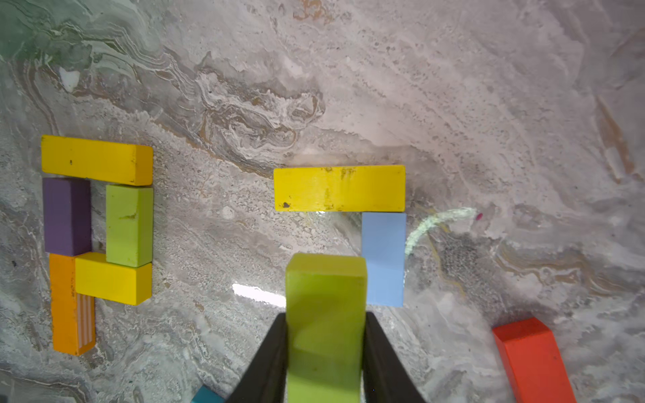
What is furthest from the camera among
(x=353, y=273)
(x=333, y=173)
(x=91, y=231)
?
(x=91, y=231)

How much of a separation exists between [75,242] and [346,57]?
0.866 feet

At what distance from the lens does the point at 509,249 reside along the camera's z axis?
0.154 m

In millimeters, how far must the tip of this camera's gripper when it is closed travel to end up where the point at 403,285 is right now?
78

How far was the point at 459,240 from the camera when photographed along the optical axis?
15.8cm

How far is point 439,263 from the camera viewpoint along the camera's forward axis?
16.2 cm

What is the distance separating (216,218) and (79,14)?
0.195 metres

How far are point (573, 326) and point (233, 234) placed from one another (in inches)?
9.87

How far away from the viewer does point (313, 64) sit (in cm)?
16.2

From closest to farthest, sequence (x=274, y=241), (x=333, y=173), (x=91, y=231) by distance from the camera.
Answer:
(x=333, y=173), (x=274, y=241), (x=91, y=231)

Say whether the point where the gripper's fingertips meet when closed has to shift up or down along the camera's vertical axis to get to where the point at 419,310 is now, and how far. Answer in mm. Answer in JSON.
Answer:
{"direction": "down", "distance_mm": 27}

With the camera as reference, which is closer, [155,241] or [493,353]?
[493,353]

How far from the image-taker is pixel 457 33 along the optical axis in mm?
147

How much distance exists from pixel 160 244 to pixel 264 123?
13.4cm

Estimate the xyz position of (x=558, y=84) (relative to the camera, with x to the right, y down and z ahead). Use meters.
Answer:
(0.147, -0.066, 0.141)

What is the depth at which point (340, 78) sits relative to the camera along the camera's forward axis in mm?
161

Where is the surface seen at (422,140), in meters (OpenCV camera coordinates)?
(0.069, -0.036, 0.156)

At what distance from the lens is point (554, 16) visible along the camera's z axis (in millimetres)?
138

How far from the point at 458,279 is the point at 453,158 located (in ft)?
0.263

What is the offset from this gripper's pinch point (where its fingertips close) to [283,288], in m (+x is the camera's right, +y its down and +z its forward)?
(-0.032, 0.017, 0.087)

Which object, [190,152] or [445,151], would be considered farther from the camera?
[190,152]

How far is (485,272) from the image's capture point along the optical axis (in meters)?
0.158

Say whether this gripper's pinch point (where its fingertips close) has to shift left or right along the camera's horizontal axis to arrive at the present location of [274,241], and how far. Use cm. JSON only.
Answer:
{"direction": "left", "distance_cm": 3.8}

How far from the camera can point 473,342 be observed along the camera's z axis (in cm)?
16.4

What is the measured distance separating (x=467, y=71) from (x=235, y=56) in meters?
0.163

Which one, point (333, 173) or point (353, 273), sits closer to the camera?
point (353, 273)

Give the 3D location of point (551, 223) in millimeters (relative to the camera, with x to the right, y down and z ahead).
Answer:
(151, 16, 149)
